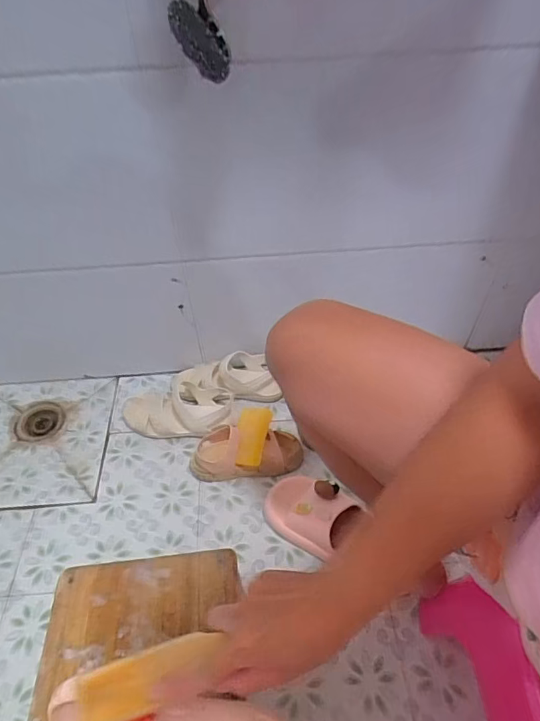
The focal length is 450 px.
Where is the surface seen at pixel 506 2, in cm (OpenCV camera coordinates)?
(35.9, -54.4, 68.4)

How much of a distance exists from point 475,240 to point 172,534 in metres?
0.773

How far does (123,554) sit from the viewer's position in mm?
780

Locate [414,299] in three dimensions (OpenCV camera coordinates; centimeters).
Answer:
(30.4, -12.7, 94.4)

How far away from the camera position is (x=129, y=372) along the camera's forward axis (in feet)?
3.495

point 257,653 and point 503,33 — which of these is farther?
point 503,33

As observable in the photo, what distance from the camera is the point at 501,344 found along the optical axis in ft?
3.406

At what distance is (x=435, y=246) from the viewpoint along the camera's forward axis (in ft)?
2.794

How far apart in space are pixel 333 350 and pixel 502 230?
56.6 centimetres

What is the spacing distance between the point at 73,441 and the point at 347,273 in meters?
0.665

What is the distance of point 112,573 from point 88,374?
64.4cm

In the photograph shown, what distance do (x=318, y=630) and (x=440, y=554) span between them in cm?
10.9

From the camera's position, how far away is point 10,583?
752 millimetres

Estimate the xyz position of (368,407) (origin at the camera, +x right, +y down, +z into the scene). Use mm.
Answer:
(96, 46, 440)

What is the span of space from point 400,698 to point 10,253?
1.077m

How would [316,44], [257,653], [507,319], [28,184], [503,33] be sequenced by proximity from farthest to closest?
[507,319] → [28,184] → [503,33] → [316,44] → [257,653]

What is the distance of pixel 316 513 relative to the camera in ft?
2.386

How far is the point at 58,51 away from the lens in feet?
2.458

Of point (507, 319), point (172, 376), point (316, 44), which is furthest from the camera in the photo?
point (172, 376)

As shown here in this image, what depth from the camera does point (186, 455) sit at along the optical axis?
2.969ft

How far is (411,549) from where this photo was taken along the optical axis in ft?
1.144

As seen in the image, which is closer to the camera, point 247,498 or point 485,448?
point 485,448

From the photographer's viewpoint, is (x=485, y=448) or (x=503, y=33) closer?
(x=485, y=448)
